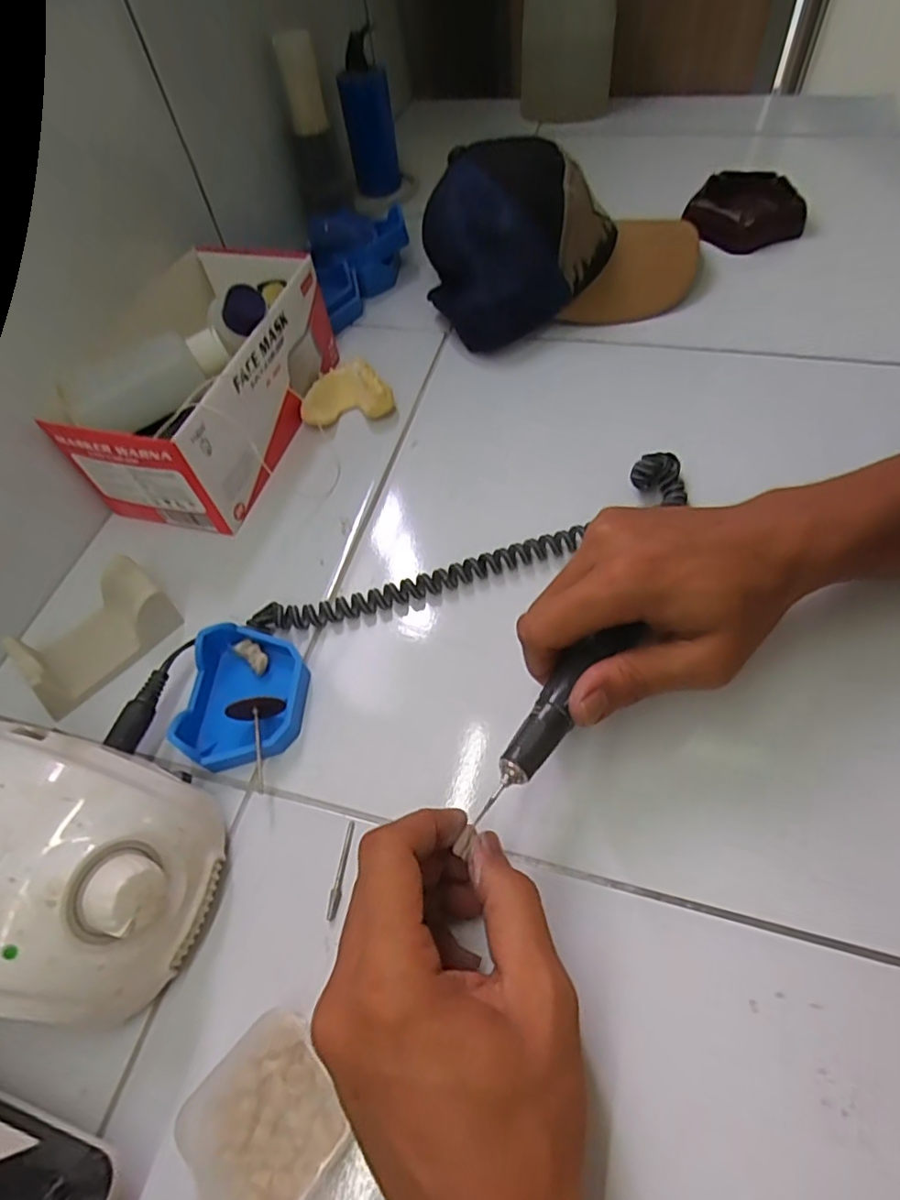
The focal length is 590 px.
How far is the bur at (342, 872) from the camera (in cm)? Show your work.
Edges: (349, 820), (330, 924)
Real span ≈ 5.1 cm
Apparent span = sqrt((349 - 330)^2 + (924 - 820)^2) = 106 px
Distance from the camera = focal length * real span / apparent span = 590 * 5.1 / 106 = 28.4 cm
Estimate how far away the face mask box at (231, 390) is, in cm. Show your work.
Edges: (307, 253), (119, 515)
Real span ≈ 23.4 cm
Apparent span = sqrt((307 - 119)^2 + (515 - 253)^2) = 322 px
Distance from the camera = focal length * real span / apparent span = 590 * 23.4 / 322 = 42.9 cm
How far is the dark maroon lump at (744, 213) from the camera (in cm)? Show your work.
Edges: (682, 213), (807, 213)
Real span ≈ 11.6 cm
Apparent span = 807 - 682 = 125 px
Distance from the camera = focal length * real span / apparent span = 590 * 11.6 / 125 = 54.8 cm
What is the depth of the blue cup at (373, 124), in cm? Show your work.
Edges: (359, 71), (382, 197)
Real span ≈ 13.5 cm
Apparent span = sqrt((382 - 359)^2 + (197 - 71)^2) = 128 px
Distance from the camera = focal length * real span / apparent span = 590 * 13.5 / 128 = 62.2 cm
